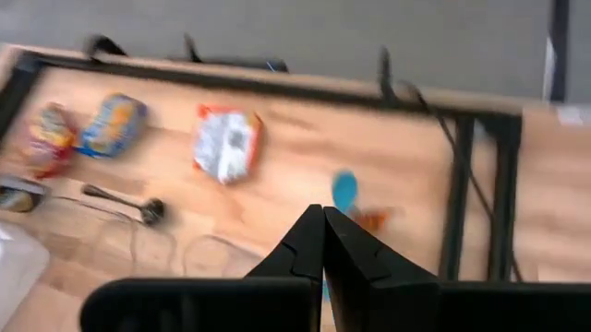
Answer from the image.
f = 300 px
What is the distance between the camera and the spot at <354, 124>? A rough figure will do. 48 centimeters
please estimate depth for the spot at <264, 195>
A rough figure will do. 47 centimeters
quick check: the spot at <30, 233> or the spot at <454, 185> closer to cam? The spot at <454, 185>
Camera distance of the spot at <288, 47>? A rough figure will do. 166 centimeters
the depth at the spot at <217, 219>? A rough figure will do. 47 centimeters
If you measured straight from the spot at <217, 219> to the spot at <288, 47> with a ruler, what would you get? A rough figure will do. 141 centimeters
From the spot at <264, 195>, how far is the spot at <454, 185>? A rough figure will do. 27 centimeters
